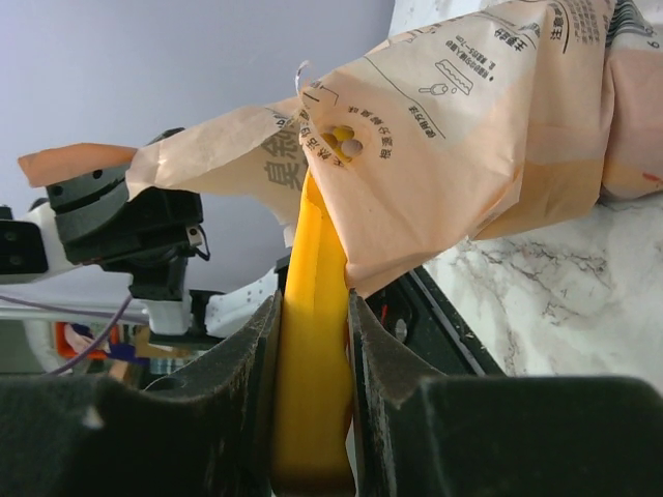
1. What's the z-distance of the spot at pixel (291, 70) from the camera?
around 0.684 m
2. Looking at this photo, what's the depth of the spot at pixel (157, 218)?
around 0.301 m
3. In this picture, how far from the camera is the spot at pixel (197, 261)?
around 0.815 m
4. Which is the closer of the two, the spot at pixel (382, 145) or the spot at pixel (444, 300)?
the spot at pixel (382, 145)
